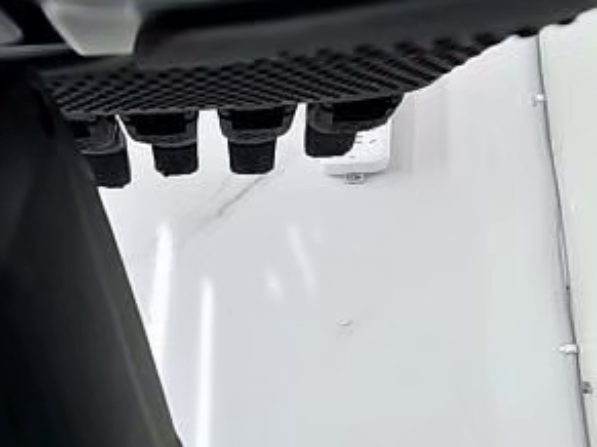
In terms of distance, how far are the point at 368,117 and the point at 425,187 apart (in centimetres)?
56.2

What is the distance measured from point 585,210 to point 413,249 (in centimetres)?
14.9

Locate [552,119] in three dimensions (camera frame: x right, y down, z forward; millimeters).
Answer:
(251, -101, 692)

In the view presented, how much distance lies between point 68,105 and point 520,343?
570 mm

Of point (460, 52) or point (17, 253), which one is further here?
point (460, 52)

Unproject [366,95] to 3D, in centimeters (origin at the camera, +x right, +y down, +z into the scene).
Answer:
(0.9, -1.8, 9.5)

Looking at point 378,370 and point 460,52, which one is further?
point 378,370

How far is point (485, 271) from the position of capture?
0.624 meters

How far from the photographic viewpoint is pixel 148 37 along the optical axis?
0.205 feet

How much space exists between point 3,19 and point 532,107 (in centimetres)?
69.8

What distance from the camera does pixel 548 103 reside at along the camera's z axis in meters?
0.703

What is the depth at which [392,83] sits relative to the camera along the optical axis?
87mm

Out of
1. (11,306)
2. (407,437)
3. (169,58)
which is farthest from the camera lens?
(407,437)

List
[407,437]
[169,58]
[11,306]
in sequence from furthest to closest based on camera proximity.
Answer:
[407,437]
[169,58]
[11,306]

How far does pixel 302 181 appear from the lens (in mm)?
706

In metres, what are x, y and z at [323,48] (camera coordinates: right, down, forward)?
(0.002, -0.019, 0.071)

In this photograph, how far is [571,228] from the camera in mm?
632

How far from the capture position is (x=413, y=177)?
68.3cm

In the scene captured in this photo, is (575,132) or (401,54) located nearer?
(401,54)

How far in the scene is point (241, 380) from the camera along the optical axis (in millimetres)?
613

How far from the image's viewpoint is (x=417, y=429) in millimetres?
567

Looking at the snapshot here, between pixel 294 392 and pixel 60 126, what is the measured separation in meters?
0.565

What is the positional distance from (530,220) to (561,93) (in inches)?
5.51
